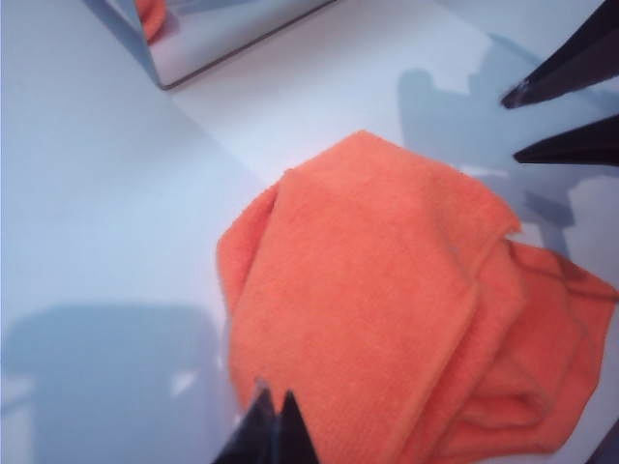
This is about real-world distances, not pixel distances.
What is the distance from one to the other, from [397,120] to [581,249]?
0.458 feet

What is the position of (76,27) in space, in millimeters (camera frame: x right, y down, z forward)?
(-130, -111, 238)

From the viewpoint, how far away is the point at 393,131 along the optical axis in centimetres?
26.9

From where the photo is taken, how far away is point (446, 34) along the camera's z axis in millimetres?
312

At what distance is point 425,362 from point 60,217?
0.562 feet

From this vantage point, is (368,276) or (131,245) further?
(131,245)

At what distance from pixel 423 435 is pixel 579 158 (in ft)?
0.473

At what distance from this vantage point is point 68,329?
0.188 metres

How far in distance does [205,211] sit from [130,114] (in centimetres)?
6.5

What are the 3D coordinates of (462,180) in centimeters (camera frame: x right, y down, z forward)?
(7.4, -2.7, 22.3)

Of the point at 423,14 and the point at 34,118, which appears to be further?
the point at 423,14

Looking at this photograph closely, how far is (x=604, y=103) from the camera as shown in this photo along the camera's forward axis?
0.328m

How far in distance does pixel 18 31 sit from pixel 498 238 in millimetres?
268

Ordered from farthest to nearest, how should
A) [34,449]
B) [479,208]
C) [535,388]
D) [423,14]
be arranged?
[423,14] → [479,208] → [535,388] → [34,449]

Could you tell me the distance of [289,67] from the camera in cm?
26.6

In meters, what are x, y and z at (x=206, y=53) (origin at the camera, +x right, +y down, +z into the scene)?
(-0.061, -0.099, 0.244)

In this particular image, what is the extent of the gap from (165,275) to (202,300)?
2.1cm

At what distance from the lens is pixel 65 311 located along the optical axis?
190mm

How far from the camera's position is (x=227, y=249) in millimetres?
211

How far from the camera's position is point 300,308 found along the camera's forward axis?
0.176 m

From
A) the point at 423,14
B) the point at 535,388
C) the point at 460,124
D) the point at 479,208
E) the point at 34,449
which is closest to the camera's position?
the point at 34,449

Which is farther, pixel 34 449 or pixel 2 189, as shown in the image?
pixel 2 189

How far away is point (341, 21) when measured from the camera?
0.952 feet
